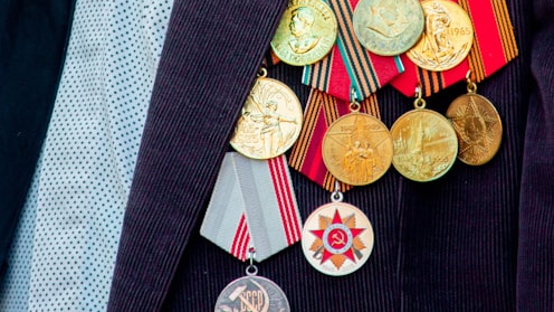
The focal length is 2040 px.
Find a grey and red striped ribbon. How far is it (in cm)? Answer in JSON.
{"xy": [252, 208], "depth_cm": 91.2}
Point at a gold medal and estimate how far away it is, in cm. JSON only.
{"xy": [423, 143], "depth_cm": 90.1}
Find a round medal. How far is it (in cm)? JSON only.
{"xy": [267, 121], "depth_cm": 91.7}
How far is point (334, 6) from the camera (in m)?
0.918
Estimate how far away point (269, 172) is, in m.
0.916
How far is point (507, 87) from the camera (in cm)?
89.7
